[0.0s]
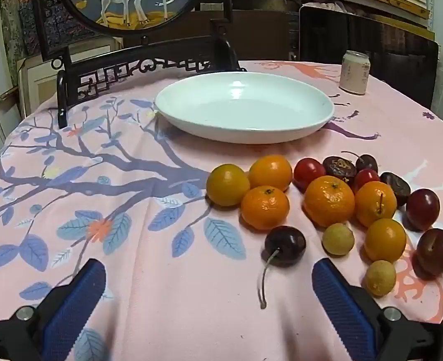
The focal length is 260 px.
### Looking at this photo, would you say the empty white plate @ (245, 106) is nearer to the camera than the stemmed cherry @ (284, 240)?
No

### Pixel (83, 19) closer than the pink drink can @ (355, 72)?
Yes

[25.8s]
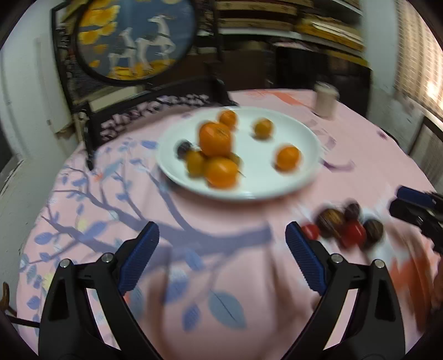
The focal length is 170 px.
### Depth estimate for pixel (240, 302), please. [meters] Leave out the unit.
0.119

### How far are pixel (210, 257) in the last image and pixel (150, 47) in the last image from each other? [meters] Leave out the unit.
0.417

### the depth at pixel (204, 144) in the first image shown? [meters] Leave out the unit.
0.301

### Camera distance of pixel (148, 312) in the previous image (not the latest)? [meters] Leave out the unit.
0.144

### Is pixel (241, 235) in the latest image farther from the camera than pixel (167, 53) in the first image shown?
No

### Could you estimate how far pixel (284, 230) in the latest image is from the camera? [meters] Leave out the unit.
0.170

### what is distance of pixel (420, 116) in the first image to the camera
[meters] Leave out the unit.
0.396

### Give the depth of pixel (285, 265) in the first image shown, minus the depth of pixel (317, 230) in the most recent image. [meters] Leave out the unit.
0.033

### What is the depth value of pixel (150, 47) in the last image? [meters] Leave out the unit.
0.277

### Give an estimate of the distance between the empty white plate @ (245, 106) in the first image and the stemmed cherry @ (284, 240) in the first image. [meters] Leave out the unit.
0.266

